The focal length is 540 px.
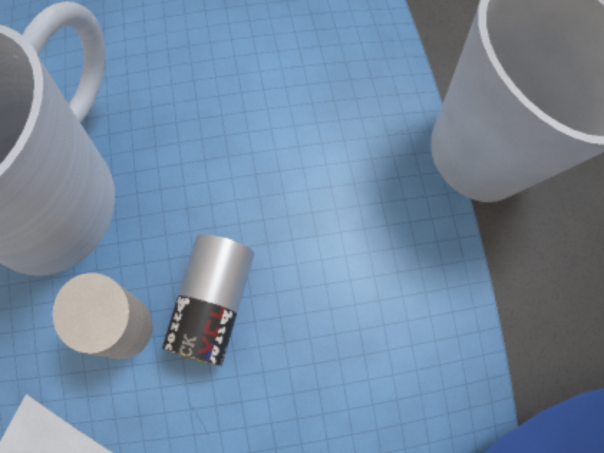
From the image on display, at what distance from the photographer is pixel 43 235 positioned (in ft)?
0.62

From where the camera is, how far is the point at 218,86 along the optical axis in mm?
265

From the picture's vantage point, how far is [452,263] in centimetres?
24.9

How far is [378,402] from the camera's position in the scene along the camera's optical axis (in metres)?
0.23

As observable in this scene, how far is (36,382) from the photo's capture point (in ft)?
0.71

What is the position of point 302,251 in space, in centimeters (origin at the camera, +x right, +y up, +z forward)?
(0.0, -1.1, 24.4)

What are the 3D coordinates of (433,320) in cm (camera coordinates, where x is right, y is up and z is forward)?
(6.1, -4.2, 24.0)

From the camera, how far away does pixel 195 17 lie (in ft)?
0.91

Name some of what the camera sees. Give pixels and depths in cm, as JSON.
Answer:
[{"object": "battery", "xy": [208, 298], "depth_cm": 20.8}, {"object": "cylinder", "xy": [101, 317], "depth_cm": 18.2}, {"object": "cup", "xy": [554, 70], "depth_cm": 22.6}]

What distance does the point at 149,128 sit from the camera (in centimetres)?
25.5

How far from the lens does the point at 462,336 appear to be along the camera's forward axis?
0.786ft
